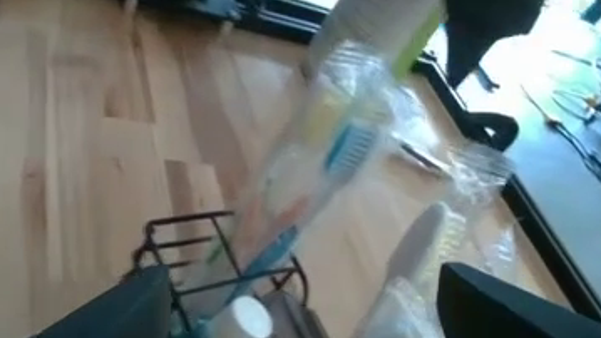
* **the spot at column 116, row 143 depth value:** 16 inches
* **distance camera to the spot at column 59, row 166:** 15 inches
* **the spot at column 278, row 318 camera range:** 10 inches
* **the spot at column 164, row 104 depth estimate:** 18 inches
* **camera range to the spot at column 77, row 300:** 12 inches
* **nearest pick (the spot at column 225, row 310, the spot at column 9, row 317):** the spot at column 225, row 310
